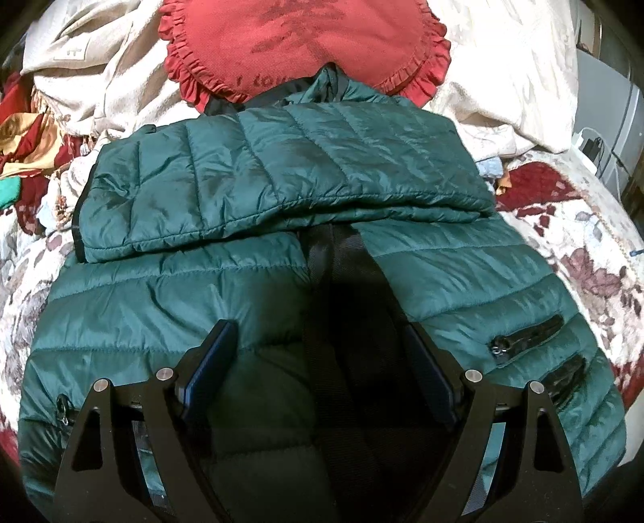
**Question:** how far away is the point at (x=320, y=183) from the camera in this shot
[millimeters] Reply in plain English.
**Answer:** It's about 148 mm away.

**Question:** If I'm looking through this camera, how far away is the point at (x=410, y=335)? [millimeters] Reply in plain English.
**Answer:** Around 102 mm.

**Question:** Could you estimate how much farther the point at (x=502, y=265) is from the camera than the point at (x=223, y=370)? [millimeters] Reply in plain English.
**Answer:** I'd say 74 mm.

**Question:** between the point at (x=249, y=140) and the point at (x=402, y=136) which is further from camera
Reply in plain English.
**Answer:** My answer is the point at (x=402, y=136).

